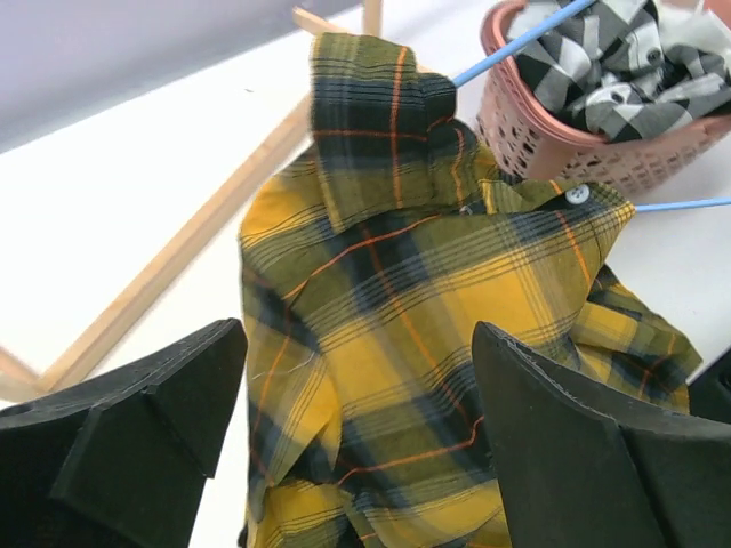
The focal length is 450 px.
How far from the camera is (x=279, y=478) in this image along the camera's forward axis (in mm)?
294

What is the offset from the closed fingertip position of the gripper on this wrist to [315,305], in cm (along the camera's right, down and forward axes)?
(-3.0, 0.1, 13.1)

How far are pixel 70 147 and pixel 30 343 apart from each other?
0.264 metres

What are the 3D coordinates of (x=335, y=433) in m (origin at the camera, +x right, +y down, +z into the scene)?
(-0.024, 0.104, 0.299)

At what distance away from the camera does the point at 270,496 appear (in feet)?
1.097

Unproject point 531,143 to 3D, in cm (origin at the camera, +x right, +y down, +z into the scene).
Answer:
(16.0, -13.4, 44.3)

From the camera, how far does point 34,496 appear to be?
60mm

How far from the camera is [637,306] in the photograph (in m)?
0.494

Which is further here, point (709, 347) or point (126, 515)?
point (709, 347)

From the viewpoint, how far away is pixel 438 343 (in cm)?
25.9

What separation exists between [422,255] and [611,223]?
102 mm

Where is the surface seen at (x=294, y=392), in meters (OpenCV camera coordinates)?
(-0.050, 0.074, 0.292)

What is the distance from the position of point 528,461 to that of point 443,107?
0.170m

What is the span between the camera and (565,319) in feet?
0.823

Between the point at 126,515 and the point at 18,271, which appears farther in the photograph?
the point at 18,271

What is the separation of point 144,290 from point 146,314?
0.030m

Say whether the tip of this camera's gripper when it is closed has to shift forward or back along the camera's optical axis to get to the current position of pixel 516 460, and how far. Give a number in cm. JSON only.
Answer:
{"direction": "back", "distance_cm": 4.9}

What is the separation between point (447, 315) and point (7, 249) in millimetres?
539

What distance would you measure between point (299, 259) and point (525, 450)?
0.670 feet

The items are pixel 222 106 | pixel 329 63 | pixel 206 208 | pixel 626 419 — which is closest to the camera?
pixel 626 419

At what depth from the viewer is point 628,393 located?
0.446m

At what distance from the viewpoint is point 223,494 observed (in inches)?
16.54

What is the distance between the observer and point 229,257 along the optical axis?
0.523 metres

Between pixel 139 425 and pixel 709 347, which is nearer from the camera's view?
pixel 139 425

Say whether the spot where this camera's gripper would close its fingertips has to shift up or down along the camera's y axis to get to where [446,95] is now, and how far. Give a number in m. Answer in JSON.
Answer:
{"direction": "up", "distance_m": 0.103}

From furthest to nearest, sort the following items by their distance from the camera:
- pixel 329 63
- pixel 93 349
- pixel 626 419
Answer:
pixel 93 349 → pixel 329 63 → pixel 626 419

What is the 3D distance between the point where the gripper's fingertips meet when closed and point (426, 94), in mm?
122
